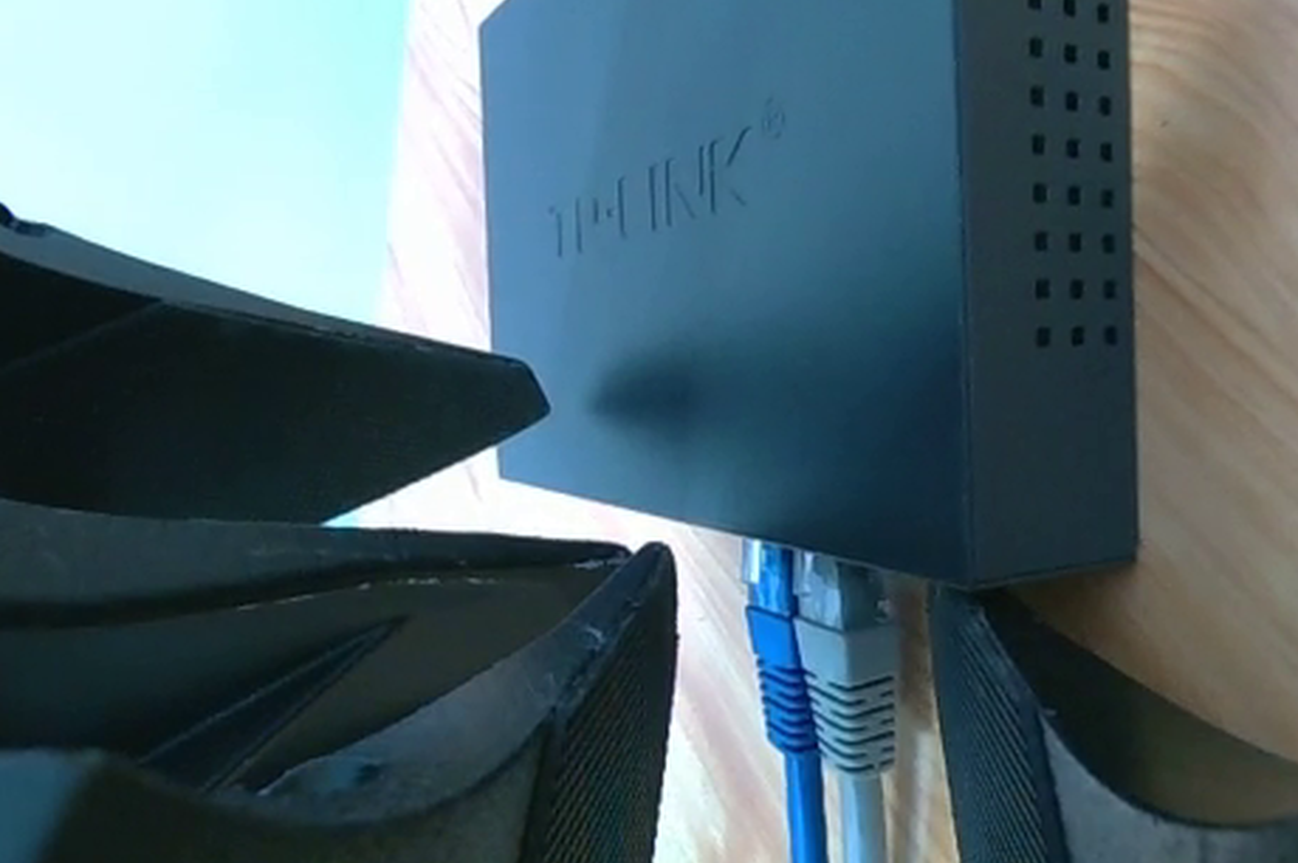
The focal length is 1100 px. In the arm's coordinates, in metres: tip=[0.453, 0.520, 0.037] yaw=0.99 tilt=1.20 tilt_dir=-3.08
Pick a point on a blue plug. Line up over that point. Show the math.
Blue plug: at (780, 650)
Where the gripper would land: (806, 570)
Error right in the picture ≈ -0.010 m
Error up in the picture ≈ -0.014 m
Picture right, in the arm's axes = (cos(yaw), sin(yaw)) = (cos(0.99), sin(0.99)) = (0.549, 0.836)
Picture up, in the arm's axes = (-sin(yaw), cos(yaw)) = (-0.836, 0.549)
Move = error right × picture right + error up × picture up = -0.010 × (0.549, 0.836) + (-0.014) × (-0.836, 0.549) = (0.006, -0.016) m
Goal = tip + move = (0.453, 0.520) + (0.006, -0.016) = (0.459, 0.504) m
Length of the move = √(0.006² + (-0.016)²) = 0.017 m
Lined up before the move (within 0.02 m)? 0.017 < 0.02, so yes
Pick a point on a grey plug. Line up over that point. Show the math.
Grey plug: at (856, 664)
Where the gripper would land: (806, 570)
Error right in the picture ≈ 0.005 m
Error up in the picture ≈ -0.013 m
Picture right, in the arm's axes = (cos(yaw), sin(yaw)) = (cos(0.99), sin(0.99)) = (0.549, 0.836)
Picture up, in the arm's axes = (-sin(yaw), cos(yaw)) = (-0.836, 0.549)
Move = error right × picture right + error up × picture up = 0.005 × (0.549, 0.836) + (-0.013) × (-0.836, 0.549) = (0.014, -0.003) m
Goal = tip + move = (0.453, 0.520) + (0.014, -0.003) = (0.467, 0.517) m
Length of the move = √(0.014² + (-0.003)²) = 0.014 m
Lined up before the move (within 0.02 m)? 0.014 < 0.02, so yes
